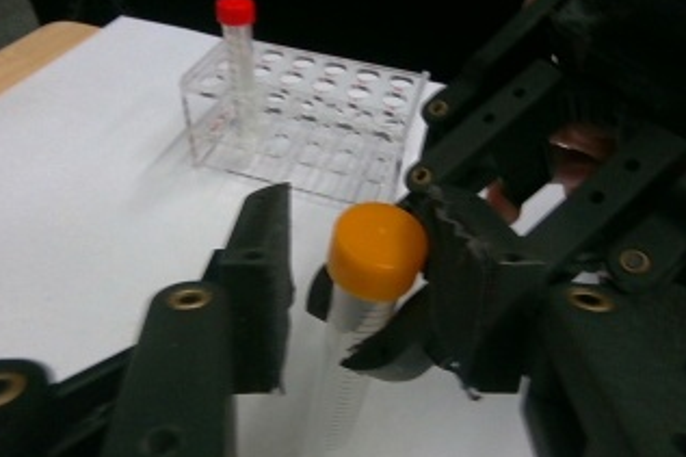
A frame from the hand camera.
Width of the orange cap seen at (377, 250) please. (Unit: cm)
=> The orange cap seen at (377, 250): about 2.0 cm.
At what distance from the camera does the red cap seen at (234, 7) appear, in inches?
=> Its depth is about 10.6 in.
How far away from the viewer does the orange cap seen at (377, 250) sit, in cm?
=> Roughly 10.0 cm from the viewpoint.
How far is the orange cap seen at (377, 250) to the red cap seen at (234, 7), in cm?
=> It's about 21.8 cm.
